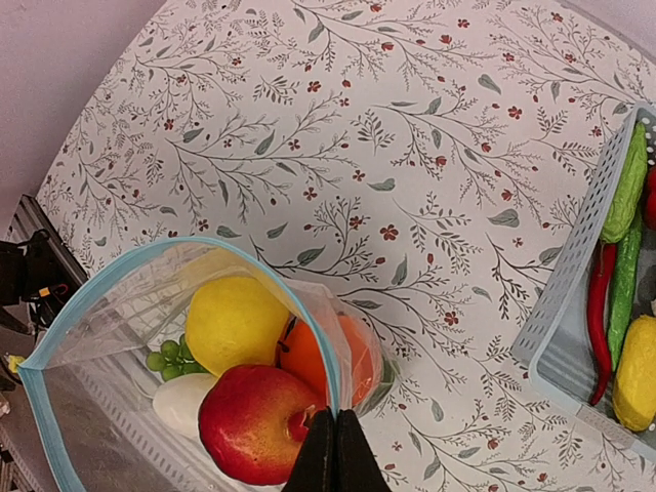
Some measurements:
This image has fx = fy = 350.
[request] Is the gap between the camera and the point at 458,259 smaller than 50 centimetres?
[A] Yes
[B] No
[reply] [A]
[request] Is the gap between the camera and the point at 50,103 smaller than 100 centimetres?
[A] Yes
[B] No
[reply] [A]
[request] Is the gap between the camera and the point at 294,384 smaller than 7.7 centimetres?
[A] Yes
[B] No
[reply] [B]
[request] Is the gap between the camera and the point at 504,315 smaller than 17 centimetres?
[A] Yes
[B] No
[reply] [B]
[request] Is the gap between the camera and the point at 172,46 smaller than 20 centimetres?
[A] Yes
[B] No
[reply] [B]
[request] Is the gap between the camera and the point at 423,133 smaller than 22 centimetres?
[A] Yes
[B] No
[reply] [B]
